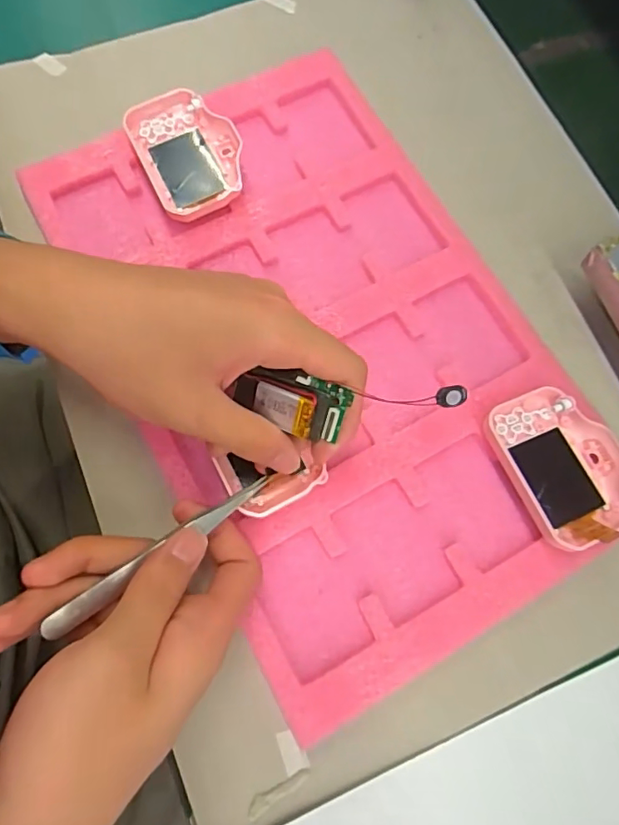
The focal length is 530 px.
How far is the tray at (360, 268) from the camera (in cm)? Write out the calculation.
Endpoints: (206, 96), (474, 636)
Real size ≈ 35.6 cm
Apparent size = sqrt((474 - 206)^2 + (636 - 96)^2) = 603 px
Depth = focal length * real size / apparent size = 530 * 35.6 / 603 = 31.3 cm
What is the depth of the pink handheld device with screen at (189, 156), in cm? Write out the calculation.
Endpoints: (163, 94), (221, 209)
Real size ≈ 8.2 cm
Apparent size = sqrt((221 - 163)^2 + (209 - 94)^2) = 129 px
Depth = focal length * real size / apparent size = 530 * 8.2 / 129 = 33.7 cm
